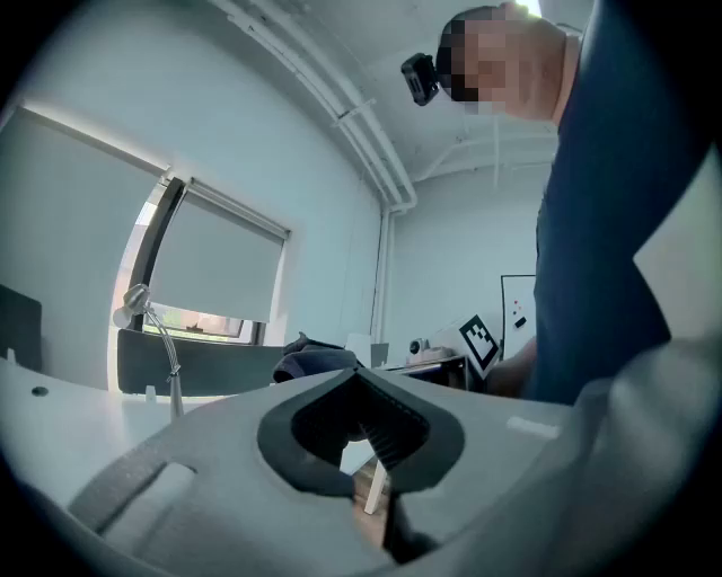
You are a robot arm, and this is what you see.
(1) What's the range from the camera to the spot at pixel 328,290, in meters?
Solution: 1.25
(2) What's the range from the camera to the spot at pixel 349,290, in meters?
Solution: 1.45
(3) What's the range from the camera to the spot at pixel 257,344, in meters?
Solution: 1.04
